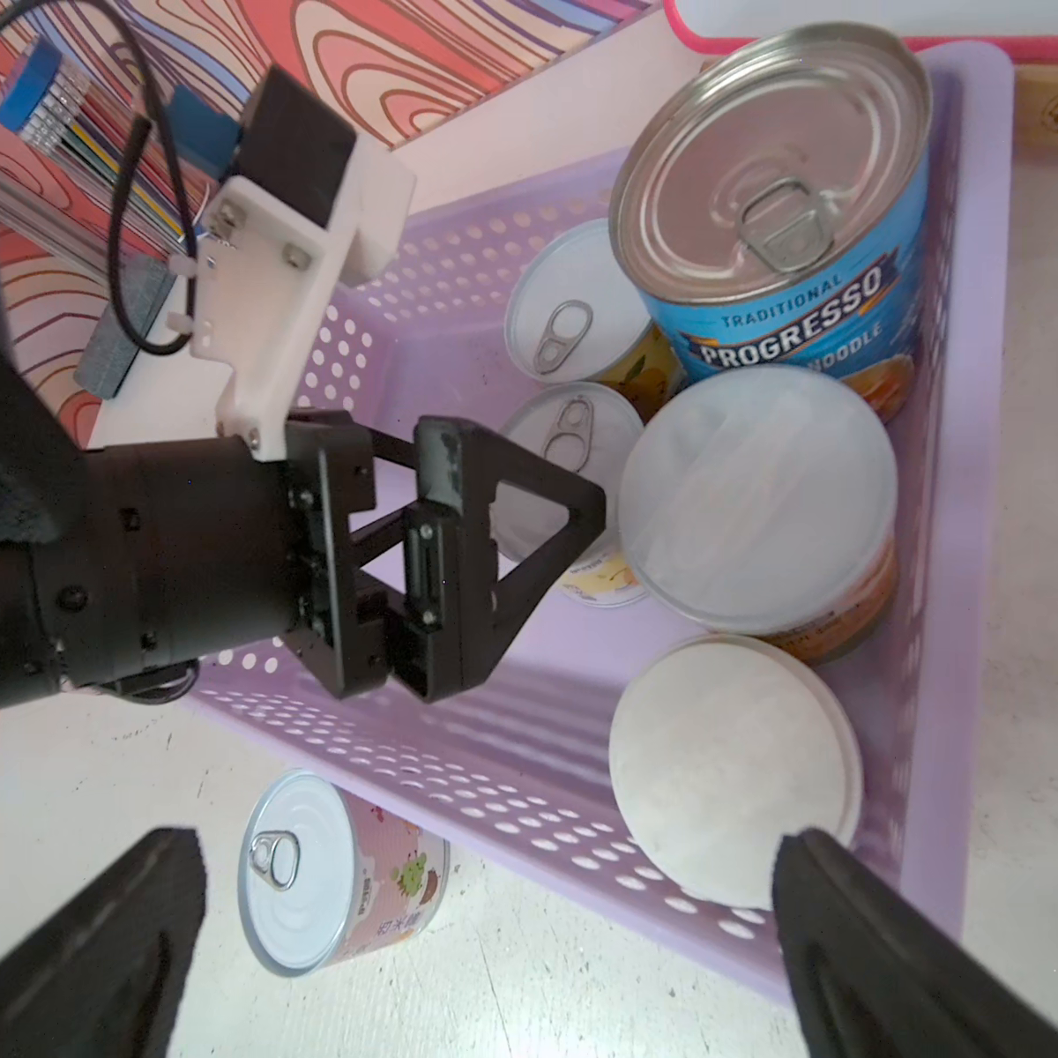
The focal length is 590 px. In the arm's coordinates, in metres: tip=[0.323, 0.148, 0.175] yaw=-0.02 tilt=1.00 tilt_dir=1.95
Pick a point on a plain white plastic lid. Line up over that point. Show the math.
Plain white plastic lid: pixel (722, 760)
Spot straight below the gripper: (671, 843)
Gap right in the picture ≈ 0.017 m
Gap up in the picture ≈ 0.019 m
Picture right, in the arm's axes = (cos(yaw), sin(yaw)) = (cos(-0.02), sin(-0.02)) = (1.000, -0.020)
Picture up, in the arm's axes = (-sin(yaw), cos(yaw)) = (0.020, 1.000)
Move = gap right * picture right + gap up * picture up = 0.017 * (1.000, -0.020) + 0.019 * (0.020, 1.000) = (0.017, 0.019) m
Goal = tip + move = (0.323, 0.148) + (0.017, 0.019) = (0.340, 0.167) m
Length of the move = sqrt(0.017^2 + 0.019^2) = 0.025 m
Lined up to begin with (within 0.02 m)? 0.025 >= 0.02, so no
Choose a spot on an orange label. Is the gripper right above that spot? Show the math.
Orange label: pixel (845, 616)
Spot straight below the gripper: (671, 843)
Gap right in the picture ≈ 0.054 m
Gap up in the picture ≈ 0.056 m
Picture right, in the arm's axes = (cos(yaw), sin(yaw)) = (cos(-0.02), sin(-0.02)) = (1.000, -0.020)
Picture up, in the arm's axes = (-sin(yaw), cos(yaw)) = (0.020, 1.000)
Move = gap right * picture right + gap up * picture up = 0.054 * (1.000, -0.020) + 0.056 * (0.020, 1.000) = (0.055, 0.055) m
Goal = tip + move = (0.323, 0.148) + (0.055, 0.055) = (0.378, 0.203) m
Length of the move = sqrt(0.055^2 + 0.055^2) = 0.078 m
Lined up (within 0.02 m)? 0.078 >= 0.02, so no
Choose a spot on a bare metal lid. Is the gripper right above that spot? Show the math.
Bare metal lid: pixel (718, 174)
Spot straight below the gripper: (671, 843)
Gap right in the picture ≈ 0.046 m
Gap up in the picture ≈ 0.176 m
Picture right, in the arm's axes = (cos(yaw), sin(yaw)) = (cos(-0.02), sin(-0.02)) = (1.000, -0.020)
Picture up, in the arm's axes = (-sin(yaw), cos(yaw)) = (0.020, 1.000)
Move = gap right * picture right + gap up * picture up = 0.046 * (1.000, -0.020) + 0.176 * (0.020, 1.000) = (0.050, 0.175) m
Goal = tip + move = (0.323, 0.148) + (0.050, 0.175) = (0.373, 0.323) m
Length of the move = sqrt(0.050^2 + 0.175^2) = 0.182 m
Lined up (within 0.02 m)? 0.182 >= 0.02, so no
